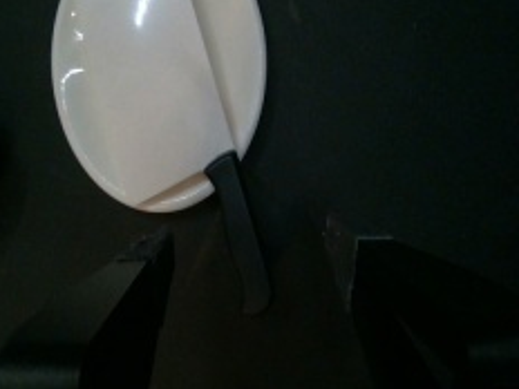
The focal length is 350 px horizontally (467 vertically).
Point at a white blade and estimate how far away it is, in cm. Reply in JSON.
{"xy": [144, 12], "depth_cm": 16.8}
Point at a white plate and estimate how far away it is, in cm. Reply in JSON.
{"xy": [92, 135], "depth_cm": 17.4}
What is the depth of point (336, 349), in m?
0.183
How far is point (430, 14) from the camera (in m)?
0.167
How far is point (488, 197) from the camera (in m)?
0.170
